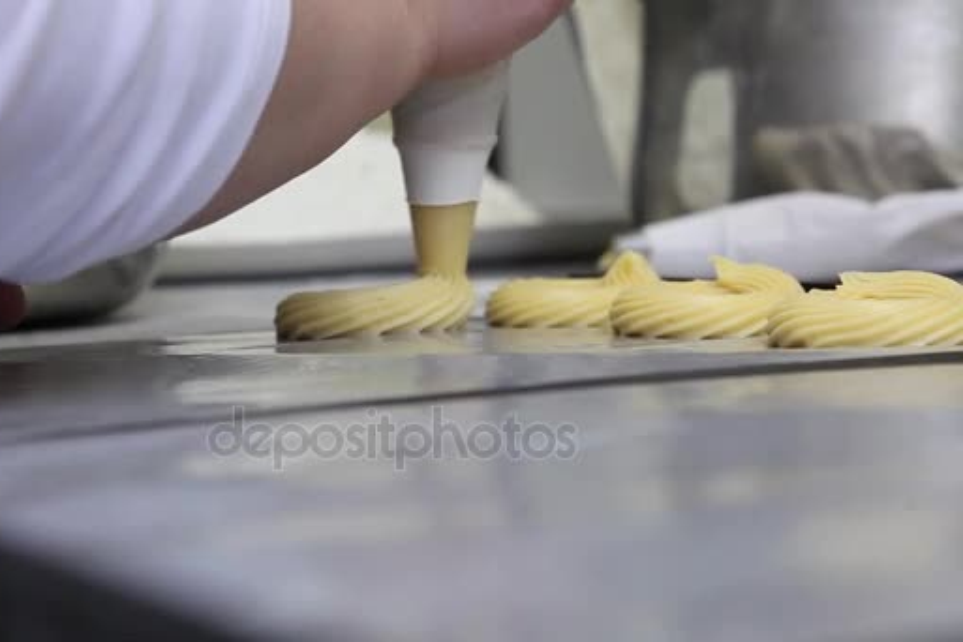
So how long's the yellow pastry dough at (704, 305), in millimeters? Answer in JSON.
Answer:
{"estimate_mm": 70}
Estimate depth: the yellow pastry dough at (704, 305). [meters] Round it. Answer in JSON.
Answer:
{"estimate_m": 0.84}
